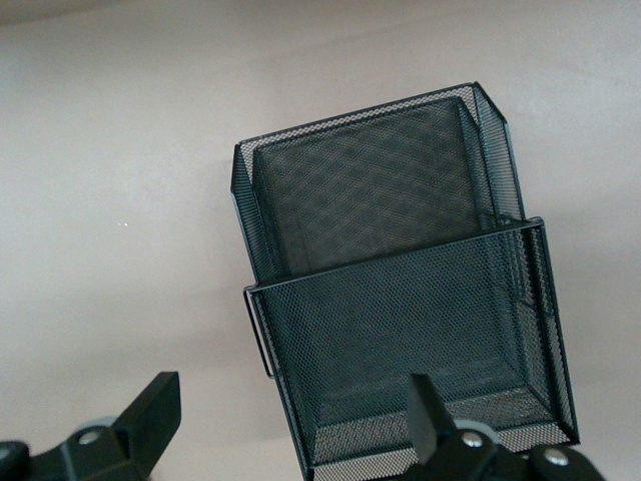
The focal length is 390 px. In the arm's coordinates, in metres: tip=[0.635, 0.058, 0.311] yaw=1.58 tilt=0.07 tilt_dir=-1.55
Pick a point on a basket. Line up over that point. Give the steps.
Basket: at (399, 258)
Where the gripper would land: (329, 261)
Offset right in the picture ~ 0.065 m
Offset up in the picture ~ 0.027 m
Picture right, in the arm's axes = (cos(yaw), sin(yaw)) = (cos(1.58), sin(1.58)) = (-0.009, 1.000)
Picture up, in the arm's axes = (-sin(yaw), cos(yaw)) = (-1.000, -0.009)
Move = offset right * picture right + offset up * picture up = 0.065 * (-0.009, 1.000) + 0.027 * (-1.000, -0.009) = (-0.028, 0.065) m
Target = tip + move = (0.635, 0.058) + (-0.028, 0.065) = (0.607, 0.123) m
Length of the move = sqrt((-0.028)**2 + 0.065**2) = 0.071 m
Lined up already (within 0.02 m)? 0.071 >= 0.02, so no
